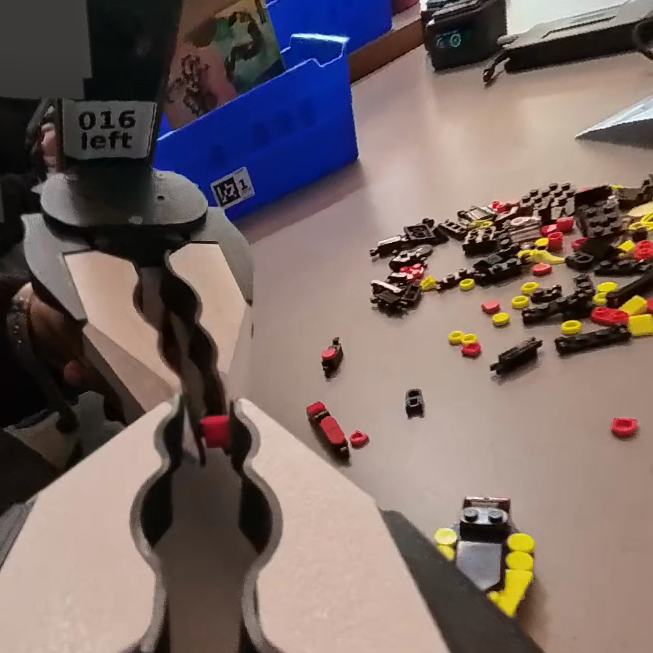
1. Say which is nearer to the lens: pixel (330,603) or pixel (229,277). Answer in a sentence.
Pixel (330,603) is closer.
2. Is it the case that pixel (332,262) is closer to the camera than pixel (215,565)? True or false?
False
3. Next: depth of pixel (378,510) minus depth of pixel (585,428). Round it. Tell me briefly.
Looks like -15 cm.
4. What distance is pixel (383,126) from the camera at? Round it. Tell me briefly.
About 70 cm.
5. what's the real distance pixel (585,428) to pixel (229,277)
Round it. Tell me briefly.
~16 cm
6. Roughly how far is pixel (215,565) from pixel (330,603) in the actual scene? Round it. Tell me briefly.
Around 18 cm, point to point.
